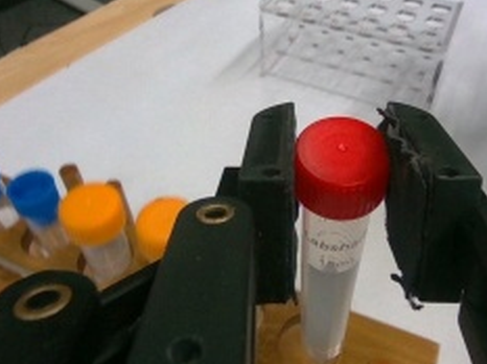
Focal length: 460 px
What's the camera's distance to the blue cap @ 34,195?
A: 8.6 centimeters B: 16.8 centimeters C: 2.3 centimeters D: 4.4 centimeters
B

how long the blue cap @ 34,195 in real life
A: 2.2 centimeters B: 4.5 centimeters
A

